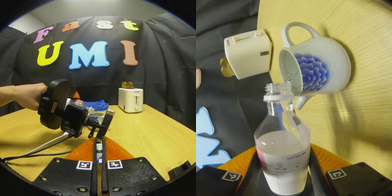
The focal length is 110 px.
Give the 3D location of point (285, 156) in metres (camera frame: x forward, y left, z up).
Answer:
(0.081, 0.006, -0.058)

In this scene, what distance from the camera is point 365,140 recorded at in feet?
0.411

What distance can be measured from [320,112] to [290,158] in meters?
0.170

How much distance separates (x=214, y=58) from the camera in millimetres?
485

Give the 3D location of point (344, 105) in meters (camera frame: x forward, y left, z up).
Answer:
(0.158, -0.081, -0.014)

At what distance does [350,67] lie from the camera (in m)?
0.107

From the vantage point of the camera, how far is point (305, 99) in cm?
14.0

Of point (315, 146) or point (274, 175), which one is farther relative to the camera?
point (315, 146)

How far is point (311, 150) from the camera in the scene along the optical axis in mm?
116

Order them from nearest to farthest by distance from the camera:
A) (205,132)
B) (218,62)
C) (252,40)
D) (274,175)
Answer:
(274,175) < (252,40) < (205,132) < (218,62)

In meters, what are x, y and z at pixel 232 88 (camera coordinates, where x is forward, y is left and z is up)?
(0.490, 0.317, 0.060)

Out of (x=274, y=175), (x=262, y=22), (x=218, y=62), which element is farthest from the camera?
(x=218, y=62)

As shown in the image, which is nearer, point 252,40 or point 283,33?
point 283,33

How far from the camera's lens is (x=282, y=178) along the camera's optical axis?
0.084 meters

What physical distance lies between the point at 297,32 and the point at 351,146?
275 millimetres

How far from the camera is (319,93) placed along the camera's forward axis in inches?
4.93

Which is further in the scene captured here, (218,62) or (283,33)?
(218,62)

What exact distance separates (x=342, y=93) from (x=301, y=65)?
0.094 meters

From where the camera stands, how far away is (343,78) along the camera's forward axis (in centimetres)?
11.0

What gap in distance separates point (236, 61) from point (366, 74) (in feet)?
1.288

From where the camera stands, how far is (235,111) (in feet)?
1.550

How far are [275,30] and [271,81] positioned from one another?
329 mm

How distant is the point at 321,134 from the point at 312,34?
10.44 inches
